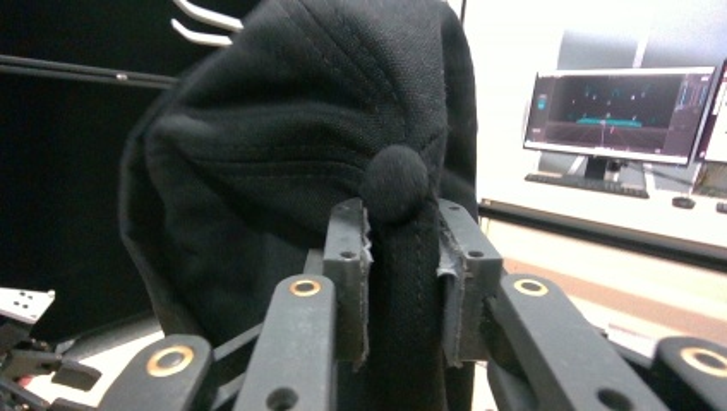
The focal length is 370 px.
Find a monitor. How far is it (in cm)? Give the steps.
Location: (621, 115)
Edge pixels: (617, 69), (620, 161)
Size in pixels = √((620 − 617)² + (161 − 69)²) = 92 px
Physical size ≈ 36.0 cm
Distance from the camera = focal length × physical size / size in pixels = 370 × 36.0 / 92 = 144.8 cm
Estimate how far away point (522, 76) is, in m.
1.914
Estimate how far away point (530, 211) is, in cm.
114.9
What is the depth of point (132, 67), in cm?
107.9
